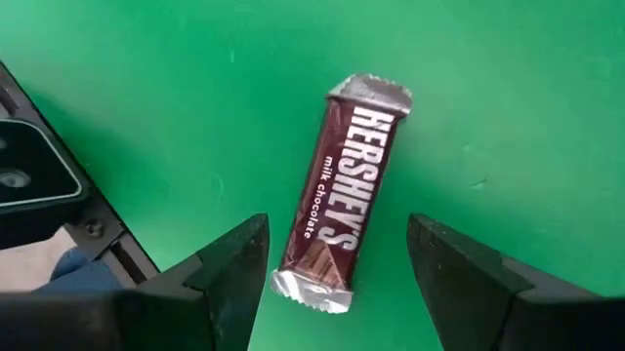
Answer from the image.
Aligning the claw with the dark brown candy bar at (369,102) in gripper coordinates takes 10 millimeters right and 40 millimeters up.
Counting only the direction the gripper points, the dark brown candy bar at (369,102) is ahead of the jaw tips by 18 millimeters.
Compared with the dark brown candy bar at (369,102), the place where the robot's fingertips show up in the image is lower.
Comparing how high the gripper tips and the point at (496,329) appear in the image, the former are higher.
